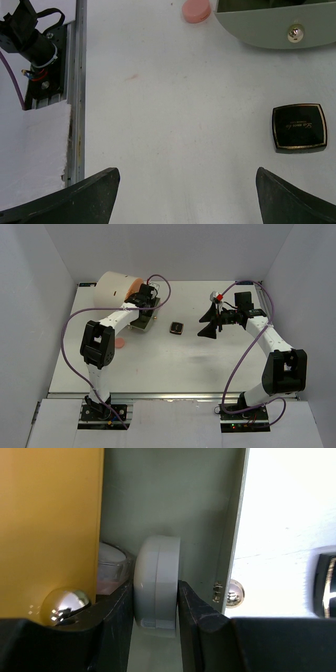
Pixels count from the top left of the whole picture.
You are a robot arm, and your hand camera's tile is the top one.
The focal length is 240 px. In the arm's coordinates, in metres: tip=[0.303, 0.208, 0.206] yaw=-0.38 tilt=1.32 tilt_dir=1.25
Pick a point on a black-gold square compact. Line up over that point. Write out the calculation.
Black-gold square compact: pixel (299, 127)
Spot straight below the gripper: (226, 218)
Error right in the image ~ 0.105 m
Error up in the image ~ 0.109 m
Image right, in the arm's axes = (cos(yaw), sin(yaw)) = (cos(-0.38), sin(-0.38)) = (0.929, -0.371)
Image up, in the arm's axes = (-sin(yaw), cos(yaw)) = (0.371, 0.929)
Move = error right * image right + error up * image up = 0.105 * (0.929, -0.371) + 0.109 * (0.371, 0.929) = (0.138, 0.062) m
New position = tip + move = (0.303, 0.208) + (0.138, 0.062) = (0.441, 0.270) m
Length of the move = sqrt(0.138**2 + 0.062**2) = 0.151 m
Lined up to begin with (within 0.02 m)? 0.151 >= 0.02, so no
